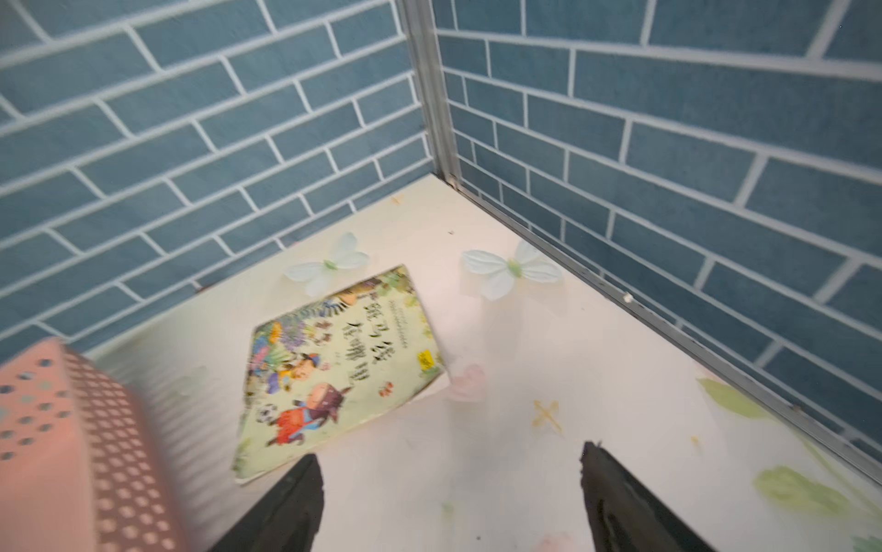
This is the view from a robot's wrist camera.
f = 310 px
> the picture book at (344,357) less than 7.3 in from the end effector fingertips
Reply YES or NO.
NO
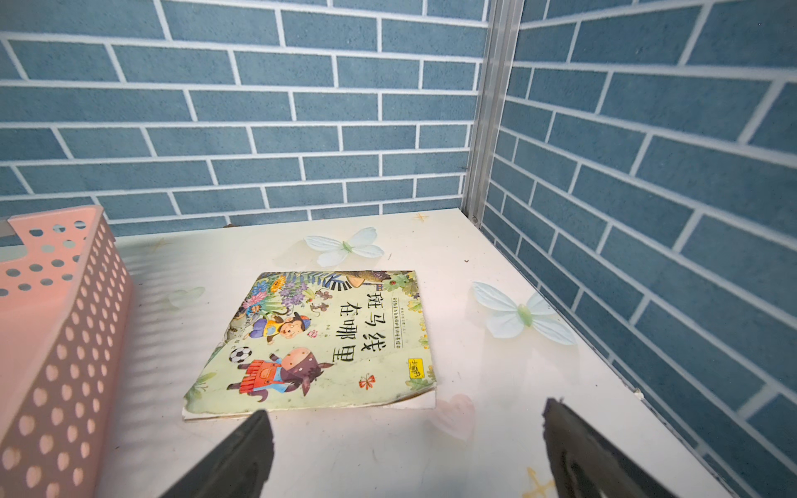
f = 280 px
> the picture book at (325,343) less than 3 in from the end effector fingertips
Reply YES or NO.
NO
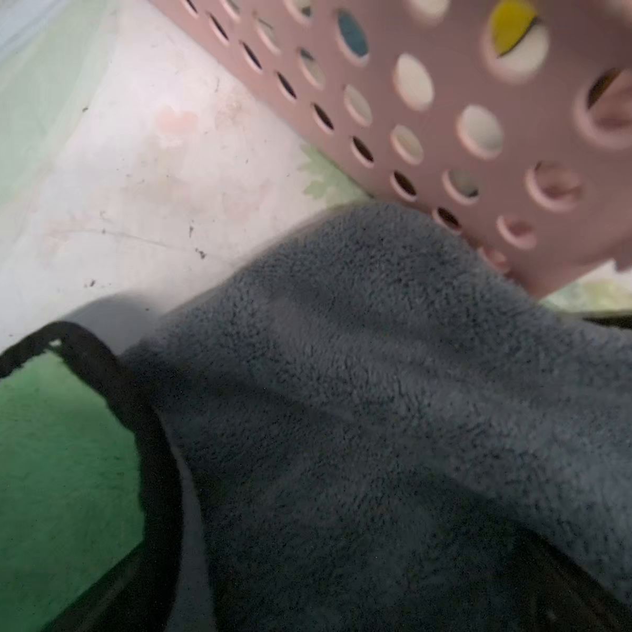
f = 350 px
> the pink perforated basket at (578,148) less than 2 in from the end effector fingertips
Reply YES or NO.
NO
